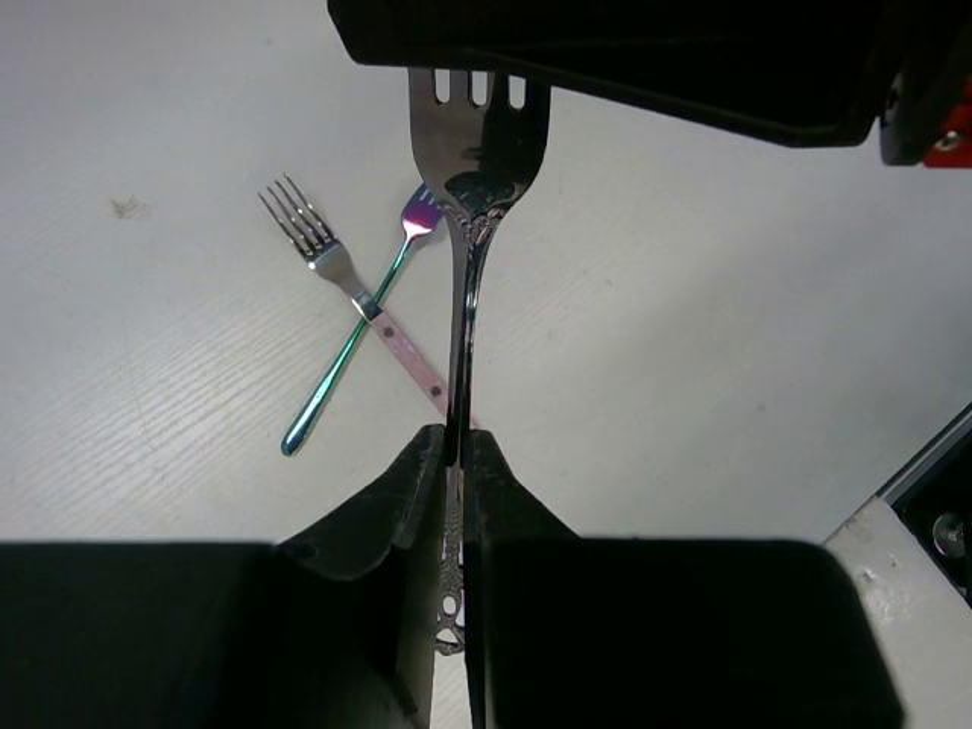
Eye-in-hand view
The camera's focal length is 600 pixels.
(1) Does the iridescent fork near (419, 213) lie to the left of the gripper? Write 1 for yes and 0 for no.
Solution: 1
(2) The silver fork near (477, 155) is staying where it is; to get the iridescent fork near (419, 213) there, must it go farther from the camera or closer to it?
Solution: closer
